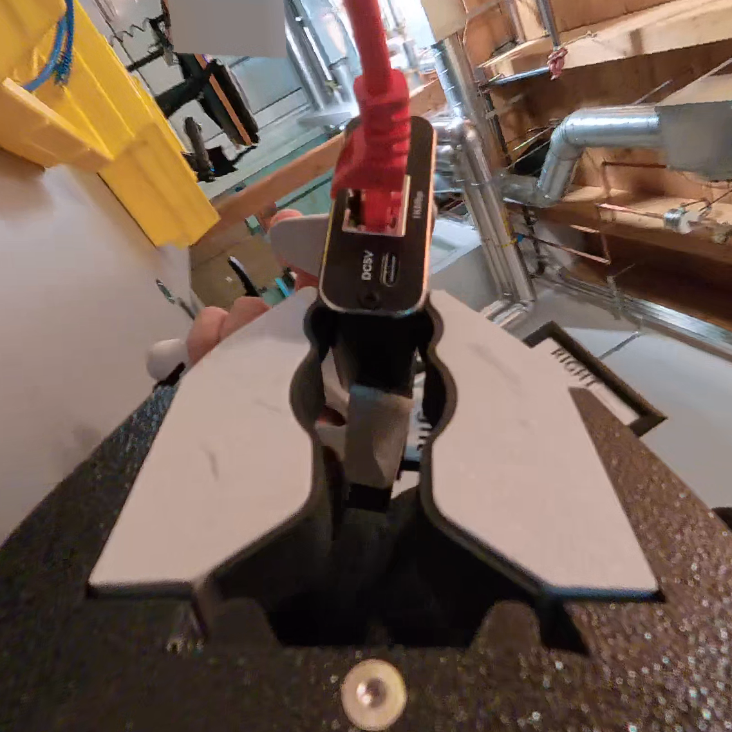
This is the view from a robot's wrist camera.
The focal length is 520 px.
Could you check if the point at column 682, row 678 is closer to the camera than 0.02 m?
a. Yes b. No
b

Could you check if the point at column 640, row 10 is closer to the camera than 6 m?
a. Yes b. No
a

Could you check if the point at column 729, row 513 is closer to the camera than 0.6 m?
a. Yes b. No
a

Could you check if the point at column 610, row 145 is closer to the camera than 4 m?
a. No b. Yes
b

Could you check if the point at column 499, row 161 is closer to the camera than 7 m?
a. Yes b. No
a

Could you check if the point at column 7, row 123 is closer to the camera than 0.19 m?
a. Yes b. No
b

